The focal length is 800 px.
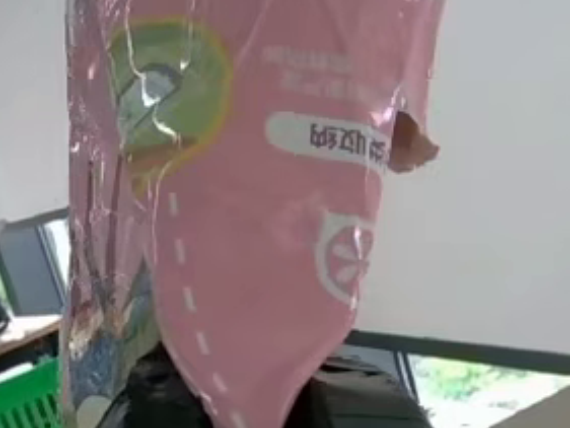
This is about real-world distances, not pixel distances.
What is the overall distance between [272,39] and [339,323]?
0.03m

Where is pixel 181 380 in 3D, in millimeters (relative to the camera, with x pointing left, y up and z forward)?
(9, -15, 72)

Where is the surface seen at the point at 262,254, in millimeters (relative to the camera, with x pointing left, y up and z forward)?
(2, -4, 76)

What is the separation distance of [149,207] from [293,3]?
27 millimetres

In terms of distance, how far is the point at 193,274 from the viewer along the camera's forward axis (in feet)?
0.25

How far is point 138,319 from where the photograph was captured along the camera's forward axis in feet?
0.27

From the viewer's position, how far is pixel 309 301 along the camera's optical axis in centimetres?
7.5

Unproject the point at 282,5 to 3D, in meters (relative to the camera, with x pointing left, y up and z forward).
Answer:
(0.001, 0.021, 0.087)

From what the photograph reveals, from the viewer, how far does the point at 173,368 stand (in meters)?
0.07

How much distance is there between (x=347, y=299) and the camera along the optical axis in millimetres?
76

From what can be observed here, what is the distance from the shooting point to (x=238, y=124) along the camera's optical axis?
0.269 feet

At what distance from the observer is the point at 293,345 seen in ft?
0.24

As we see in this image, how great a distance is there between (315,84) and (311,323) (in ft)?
0.08

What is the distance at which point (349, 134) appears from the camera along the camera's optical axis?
0.08 meters

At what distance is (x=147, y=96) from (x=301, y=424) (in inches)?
1.49

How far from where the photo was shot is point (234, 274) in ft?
0.25

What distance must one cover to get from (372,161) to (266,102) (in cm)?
1.2
